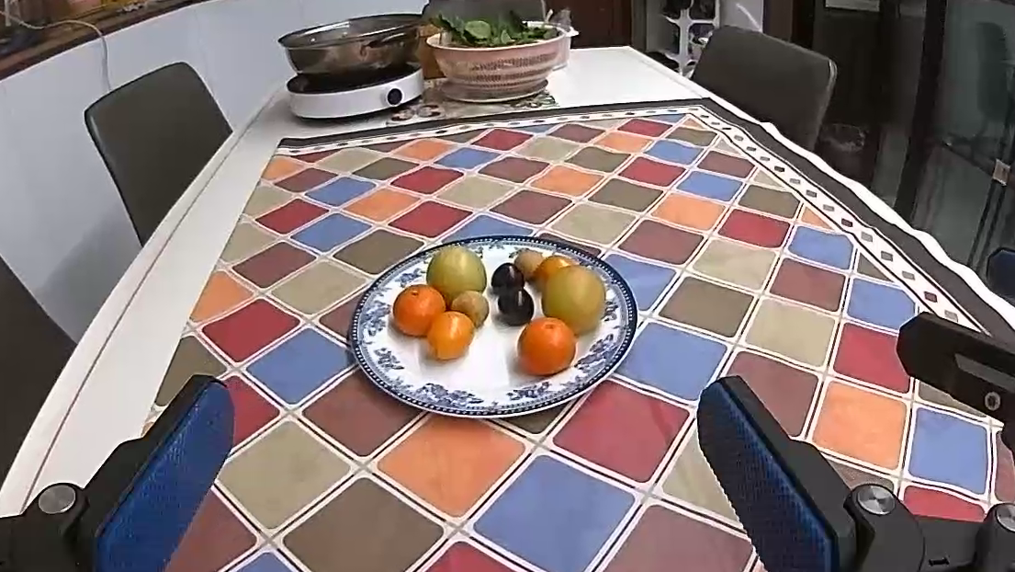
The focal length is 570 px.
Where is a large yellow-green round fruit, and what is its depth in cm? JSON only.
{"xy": [454, 269], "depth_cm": 44.0}
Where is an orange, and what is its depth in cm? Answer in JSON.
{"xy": [546, 344], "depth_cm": 36.6}
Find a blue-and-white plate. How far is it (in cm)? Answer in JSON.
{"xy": [484, 382], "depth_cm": 37.3}
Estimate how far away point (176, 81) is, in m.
1.009
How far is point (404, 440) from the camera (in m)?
0.338
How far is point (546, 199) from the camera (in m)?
0.620
